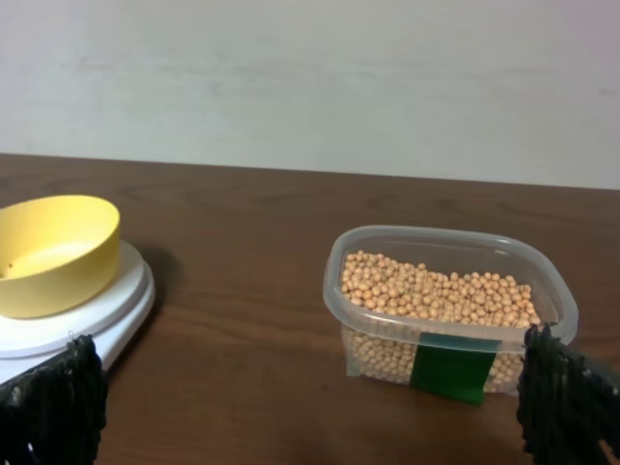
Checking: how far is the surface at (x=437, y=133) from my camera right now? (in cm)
I'd estimate 57.6 cm.
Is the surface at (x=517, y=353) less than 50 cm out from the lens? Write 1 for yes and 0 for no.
1
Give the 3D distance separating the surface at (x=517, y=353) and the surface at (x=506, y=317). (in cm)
My estimate is 3.5 cm.
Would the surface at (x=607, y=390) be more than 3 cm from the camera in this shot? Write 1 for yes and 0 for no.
1
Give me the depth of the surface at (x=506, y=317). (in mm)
The surface at (x=506, y=317) sits about 273 mm away.
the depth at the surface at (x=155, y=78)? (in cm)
58.4 cm or so.
